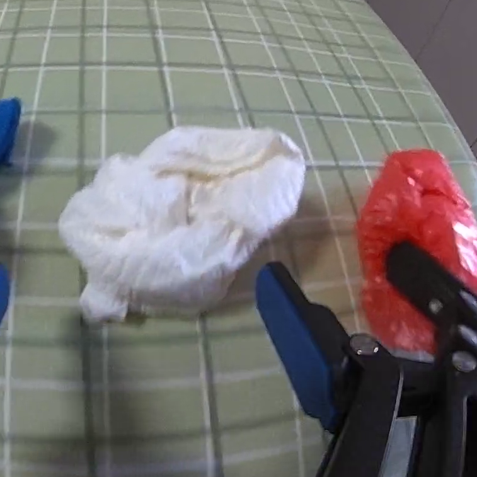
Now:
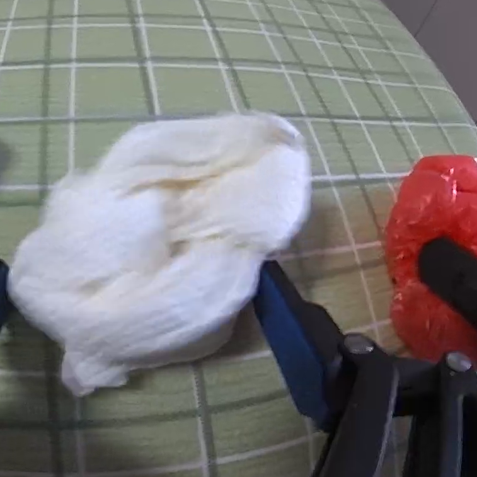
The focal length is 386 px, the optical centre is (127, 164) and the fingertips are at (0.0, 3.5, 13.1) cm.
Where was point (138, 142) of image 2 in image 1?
[170, 141]
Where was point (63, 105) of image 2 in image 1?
[96, 99]
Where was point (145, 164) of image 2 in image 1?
[173, 157]
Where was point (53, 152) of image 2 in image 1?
[89, 135]
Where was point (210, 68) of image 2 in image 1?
[216, 72]
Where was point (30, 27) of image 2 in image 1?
[67, 35]
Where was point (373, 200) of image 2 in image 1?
[352, 188]
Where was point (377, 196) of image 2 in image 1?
[354, 182]
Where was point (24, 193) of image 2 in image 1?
[66, 166]
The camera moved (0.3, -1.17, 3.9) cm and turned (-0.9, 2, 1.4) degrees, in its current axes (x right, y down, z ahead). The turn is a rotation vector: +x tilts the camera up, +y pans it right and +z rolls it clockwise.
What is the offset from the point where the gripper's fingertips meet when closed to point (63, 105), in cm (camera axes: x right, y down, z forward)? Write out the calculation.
In image 1: (96, 99)
Lens distortion: small
With the camera's turn undone = (96, 99) rotated by (0.9, -2, -1.4) degrees = (81, 93)
Shift in x = 81 − 63 = 18 px
Pixels from centre = 81 − 127 = -46 px
Depth = (focal length × move right − pixels from centre × move ahead) ÷ shift = (386 × 0.3 − (-46) × 3.9) ÷ 18 = (115.8 − (-179.4)) ÷ 18 = 295.2 ÷ 18 = 16.4 cm
Right of the camera = (x − centre x) × depth ÷ focal length = (63 − 127) × 16.4 ÷ 386 = -2.7 cm
Down from the camera = (y − centre y) × depth ÷ focal length = (105 − 164) × 16.4 ÷ 386 = -2.5 cm
From the fingertips = (right, down, depth) − fingertips = (-2.7, -2.5, 16.4) − (0.0, 3.5, 13.1) = (-2.7, -6.0, 3.3) cm
Between the fingers? no
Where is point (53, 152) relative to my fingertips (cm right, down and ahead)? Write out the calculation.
In image 1: (89, 135)
Lens distortion: small
With the camera's turn undone = (89, 135) rotated by (0.9, -2, -1.4) degrees = (75, 130)
Shift in x = 75 − 53 = 22 px
Pixels from centre = 75 − 127 = -52 px
Depth = (focal length × move right − pixels from centre × move ahead) ÷ shift = (386 × 0.3 − (-52) × 3.9) ÷ 22 = (115.8 − (-202.8)) ÷ 22 = 318.6 ÷ 22 = 14.5 cm
Right of the camera = (x − centre x) × depth ÷ focal length = (53 − 127) × 14.5 ÷ 386 = -2.8 cm
Down from the camera = (y − centre y) × depth ÷ focal length = (152 − 164) × 14.5 ÷ 386 = -0.5 cm
From the fingertips = (right, down, depth) − fingertips = (-2.8, -0.5, 14.5) − (0.0, 3.5, 13.1) = (-2.8, -4.0, 1.4) cm
Between the fingers? no
